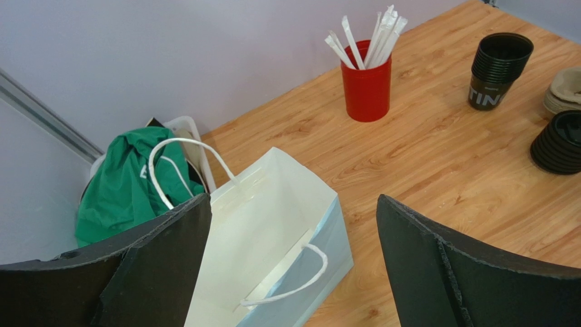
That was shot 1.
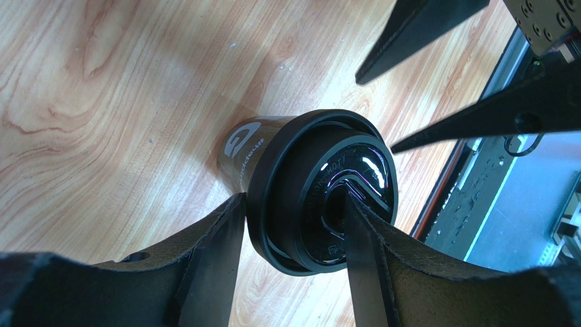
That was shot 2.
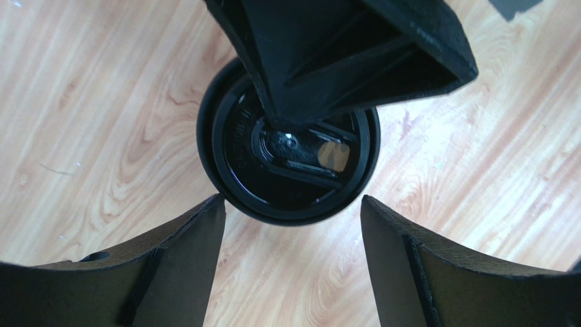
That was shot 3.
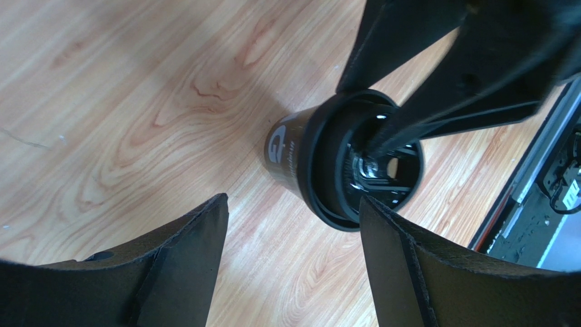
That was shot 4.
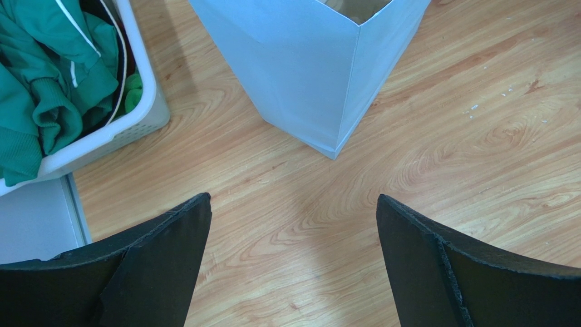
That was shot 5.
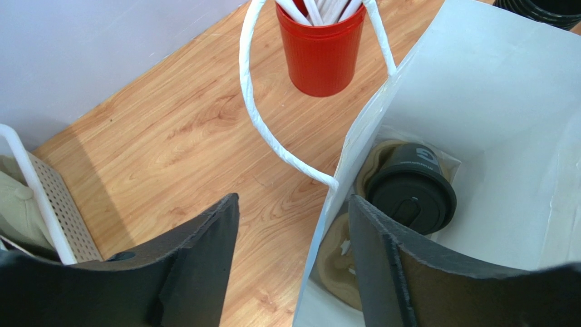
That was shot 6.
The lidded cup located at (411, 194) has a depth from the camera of 0.30m.
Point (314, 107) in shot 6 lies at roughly 0.46m from the camera.
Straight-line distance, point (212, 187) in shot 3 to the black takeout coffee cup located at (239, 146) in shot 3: 0.12m.
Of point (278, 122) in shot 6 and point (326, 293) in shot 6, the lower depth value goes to point (326, 293) in shot 6.
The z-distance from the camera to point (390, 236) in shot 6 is 0.09m.
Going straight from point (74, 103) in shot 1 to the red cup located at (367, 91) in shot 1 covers 0.62m.
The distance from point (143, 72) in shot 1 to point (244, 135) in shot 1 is 0.27m.
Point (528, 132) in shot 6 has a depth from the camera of 0.24m.
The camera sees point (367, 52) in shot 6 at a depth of 0.47m.
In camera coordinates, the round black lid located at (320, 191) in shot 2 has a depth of 0.13m.
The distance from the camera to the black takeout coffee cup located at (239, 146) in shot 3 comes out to 0.13m.
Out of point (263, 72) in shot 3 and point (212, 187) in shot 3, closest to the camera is point (263, 72) in shot 3.
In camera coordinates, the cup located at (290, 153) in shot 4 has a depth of 0.18m.
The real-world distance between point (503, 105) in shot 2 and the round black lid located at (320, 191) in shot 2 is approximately 0.08m.
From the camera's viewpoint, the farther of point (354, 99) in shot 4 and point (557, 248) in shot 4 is point (557, 248) in shot 4.
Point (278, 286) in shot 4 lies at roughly 0.27m from the camera.
